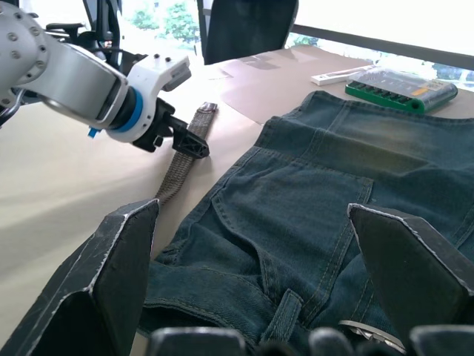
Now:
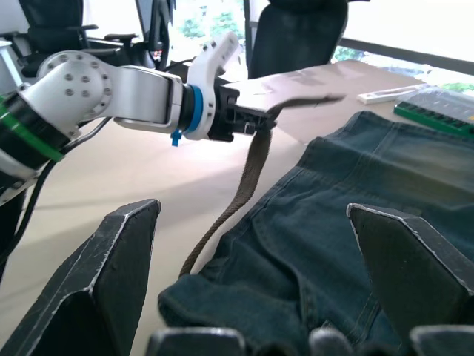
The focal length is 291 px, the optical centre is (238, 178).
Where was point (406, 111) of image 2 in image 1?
[357, 90]
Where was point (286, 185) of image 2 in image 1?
[244, 164]
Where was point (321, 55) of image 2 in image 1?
[275, 40]
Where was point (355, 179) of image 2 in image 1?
[312, 154]
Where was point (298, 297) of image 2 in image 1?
[258, 270]
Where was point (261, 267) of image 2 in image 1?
[221, 245]
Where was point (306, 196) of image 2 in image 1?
[264, 174]
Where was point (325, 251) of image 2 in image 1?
[285, 223]
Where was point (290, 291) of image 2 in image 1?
[251, 265]
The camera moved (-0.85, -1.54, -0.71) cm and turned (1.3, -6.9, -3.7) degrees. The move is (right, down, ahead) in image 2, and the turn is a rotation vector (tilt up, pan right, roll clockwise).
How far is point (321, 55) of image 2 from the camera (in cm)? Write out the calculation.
In image 1: (275, 40)
Lens distortion: small
Without the rotation = (275, 40) rotated by (-1.3, 6.9, 3.7) degrees = (320, 49)
Disparity in y = 49 − 55 = -6 px, too small to triangulate
Depth ≈ 91.6 cm
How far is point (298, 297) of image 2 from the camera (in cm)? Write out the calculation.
In image 1: (258, 270)
Lens distortion: small
Without the rotation = (258, 270) rotated by (-1.3, 6.9, 3.7) degrees = (288, 281)
Disparity in y = 281 − 297 = -16 px
Pixels from centre = 281 − 178 = 103 px
Depth = (focal length × move down − pixels from centre × move ahead) ÷ disparity = (291 × (-1.54) − 103 × (-0.71)) ÷ (-16) = (-448.14 − (-73.13)) ÷ (-16) = -375.01 ÷ (-16) = 23.4 cm
